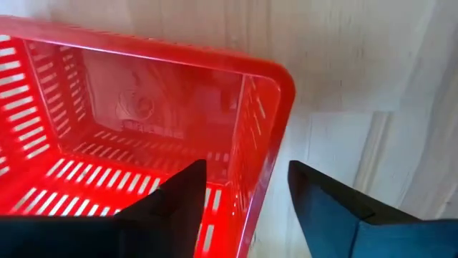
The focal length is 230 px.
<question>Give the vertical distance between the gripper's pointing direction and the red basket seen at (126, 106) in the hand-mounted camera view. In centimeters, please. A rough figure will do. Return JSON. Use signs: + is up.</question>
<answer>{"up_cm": 2}</answer>
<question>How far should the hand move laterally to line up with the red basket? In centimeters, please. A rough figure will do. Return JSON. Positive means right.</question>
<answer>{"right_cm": -7}</answer>
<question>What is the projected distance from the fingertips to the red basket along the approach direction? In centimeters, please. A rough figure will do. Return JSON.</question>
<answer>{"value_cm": 4}</answer>
